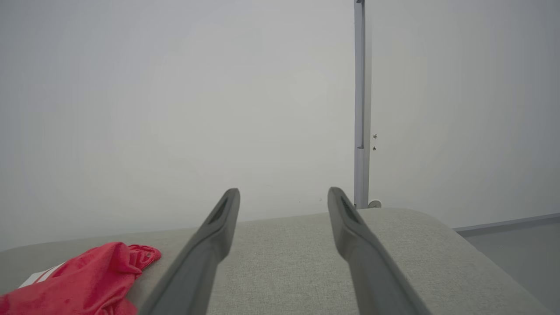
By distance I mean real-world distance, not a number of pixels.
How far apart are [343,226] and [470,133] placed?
0.870 meters

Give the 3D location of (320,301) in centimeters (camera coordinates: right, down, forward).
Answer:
(5.7, 19.4, 28.7)

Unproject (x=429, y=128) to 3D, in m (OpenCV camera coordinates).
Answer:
(0.485, -0.091, 0.682)

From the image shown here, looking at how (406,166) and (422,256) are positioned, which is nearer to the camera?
(422,256)

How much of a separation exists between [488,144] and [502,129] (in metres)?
0.064

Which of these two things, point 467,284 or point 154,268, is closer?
point 467,284

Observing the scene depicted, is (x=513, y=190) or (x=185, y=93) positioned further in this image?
(x=513, y=190)

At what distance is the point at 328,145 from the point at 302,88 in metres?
0.173

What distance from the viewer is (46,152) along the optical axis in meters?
0.567

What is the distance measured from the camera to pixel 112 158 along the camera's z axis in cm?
58.3

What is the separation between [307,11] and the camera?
0.514 metres

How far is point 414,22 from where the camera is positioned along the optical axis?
0.596 metres

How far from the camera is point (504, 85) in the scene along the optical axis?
658 mm

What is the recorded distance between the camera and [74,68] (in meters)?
0.516

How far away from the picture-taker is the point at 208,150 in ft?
1.946

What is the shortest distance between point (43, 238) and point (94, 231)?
7.05 inches

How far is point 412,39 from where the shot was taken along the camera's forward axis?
1.996ft
